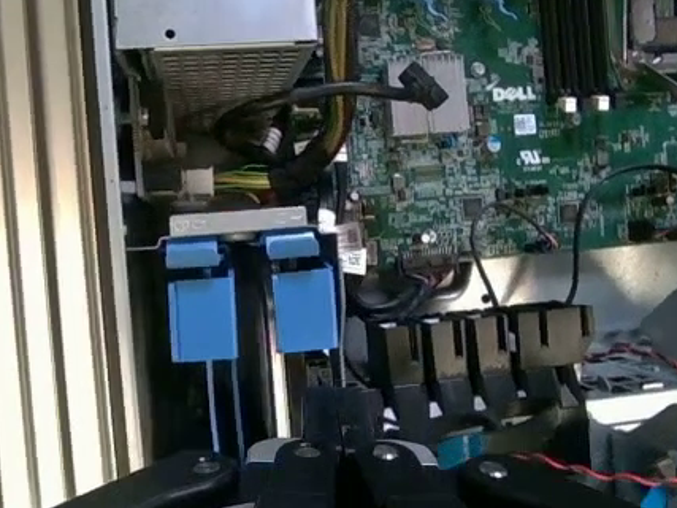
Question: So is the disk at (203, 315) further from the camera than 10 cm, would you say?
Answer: yes

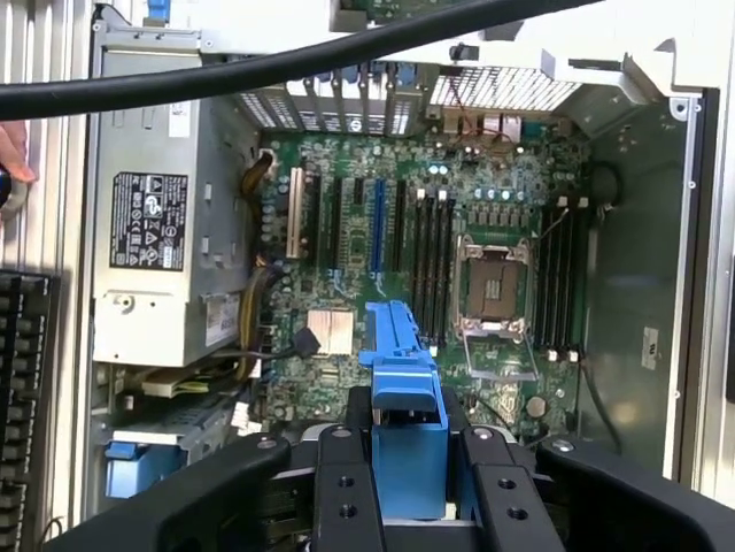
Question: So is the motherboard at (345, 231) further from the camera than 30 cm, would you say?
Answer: yes

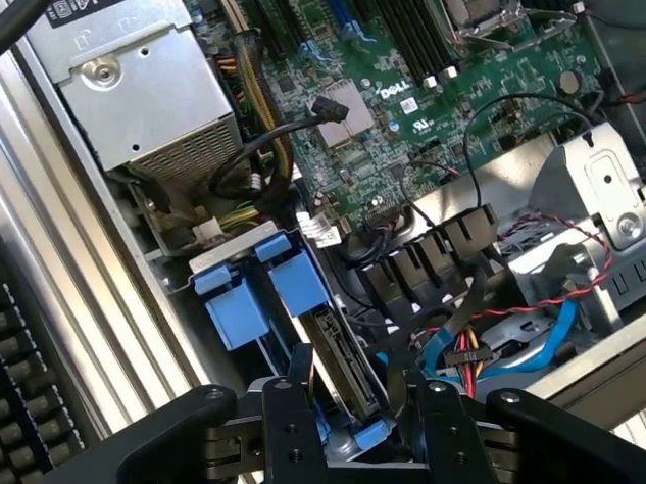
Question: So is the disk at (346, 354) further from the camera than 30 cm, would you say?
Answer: no

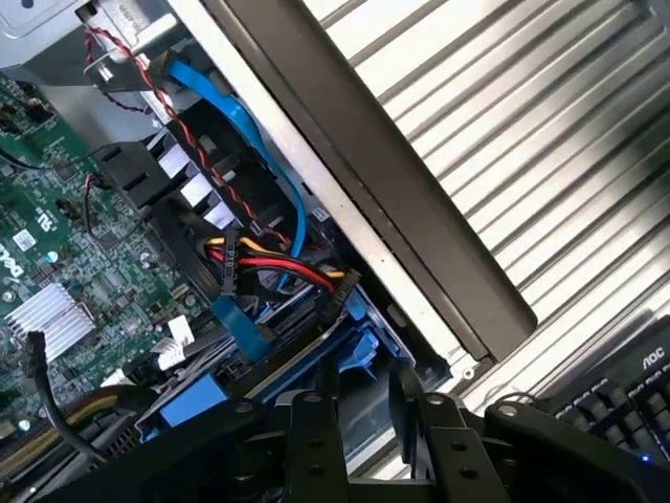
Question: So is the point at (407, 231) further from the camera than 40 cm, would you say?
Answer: no

